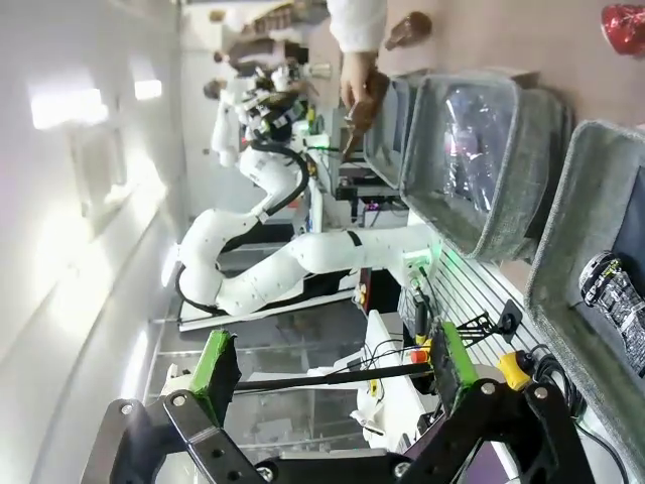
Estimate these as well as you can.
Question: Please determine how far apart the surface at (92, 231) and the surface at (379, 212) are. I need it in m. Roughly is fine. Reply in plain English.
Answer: Around 2.3 metres.

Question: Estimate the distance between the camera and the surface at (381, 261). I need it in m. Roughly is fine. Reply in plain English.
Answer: 1.0 metres.

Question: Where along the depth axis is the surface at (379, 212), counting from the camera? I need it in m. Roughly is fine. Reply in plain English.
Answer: Somewhere near 2.4 metres.

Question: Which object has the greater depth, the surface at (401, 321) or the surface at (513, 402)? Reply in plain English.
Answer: It would be the surface at (401, 321).

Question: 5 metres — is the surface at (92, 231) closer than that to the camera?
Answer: Yep

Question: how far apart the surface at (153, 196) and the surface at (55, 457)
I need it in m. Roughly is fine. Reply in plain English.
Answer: About 3.0 metres.

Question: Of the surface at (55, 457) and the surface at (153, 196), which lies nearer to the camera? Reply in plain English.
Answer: Should be the surface at (55, 457).

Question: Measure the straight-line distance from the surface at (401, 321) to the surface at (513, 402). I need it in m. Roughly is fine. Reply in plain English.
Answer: Roughly 1.2 metres in a straight line.

